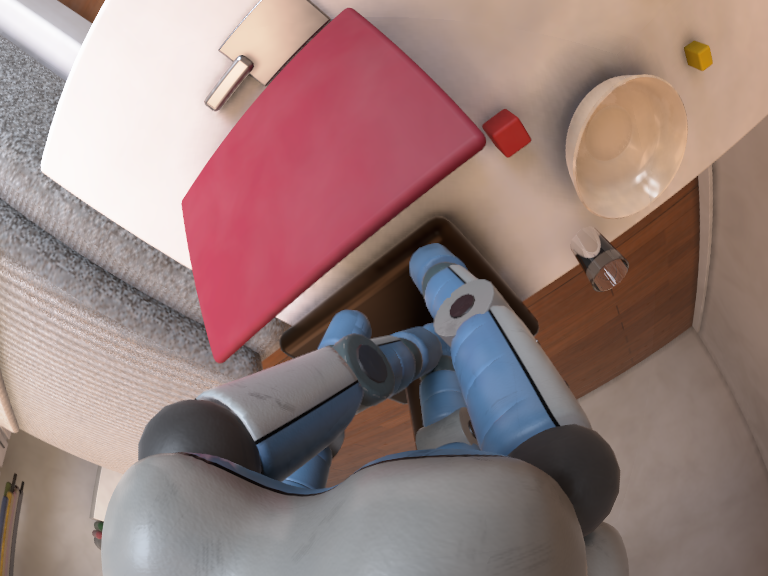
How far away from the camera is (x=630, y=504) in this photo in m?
2.048

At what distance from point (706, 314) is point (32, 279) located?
3.585 m

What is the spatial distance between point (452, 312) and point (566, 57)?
0.905 ft

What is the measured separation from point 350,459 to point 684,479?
321.7 centimetres

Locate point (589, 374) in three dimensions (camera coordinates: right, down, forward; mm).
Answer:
(1777, 748, 2555)

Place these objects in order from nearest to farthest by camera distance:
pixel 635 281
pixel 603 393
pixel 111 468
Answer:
pixel 111 468 → pixel 635 281 → pixel 603 393

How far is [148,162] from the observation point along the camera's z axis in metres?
0.244

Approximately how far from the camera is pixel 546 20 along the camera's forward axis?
0.197m

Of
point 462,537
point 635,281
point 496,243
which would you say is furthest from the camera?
point 635,281

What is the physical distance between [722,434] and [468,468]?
3.565m

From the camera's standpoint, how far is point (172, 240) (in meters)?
0.307

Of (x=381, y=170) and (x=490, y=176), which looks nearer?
(x=381, y=170)

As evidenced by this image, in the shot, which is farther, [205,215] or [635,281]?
[635,281]

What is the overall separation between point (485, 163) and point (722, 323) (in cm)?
278.7

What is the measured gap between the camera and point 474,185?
0.309 m

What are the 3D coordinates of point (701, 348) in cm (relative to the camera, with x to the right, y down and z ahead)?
(295.4, 56.3, 221.1)

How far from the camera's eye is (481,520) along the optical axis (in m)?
0.026

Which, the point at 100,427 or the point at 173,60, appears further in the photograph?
the point at 100,427

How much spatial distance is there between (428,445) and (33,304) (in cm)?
76.6

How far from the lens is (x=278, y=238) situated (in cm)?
15.4

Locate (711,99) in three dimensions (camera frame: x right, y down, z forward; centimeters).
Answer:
(39.0, -22.4, 23.2)

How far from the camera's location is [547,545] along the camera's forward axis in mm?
23

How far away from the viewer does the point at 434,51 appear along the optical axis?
218 mm
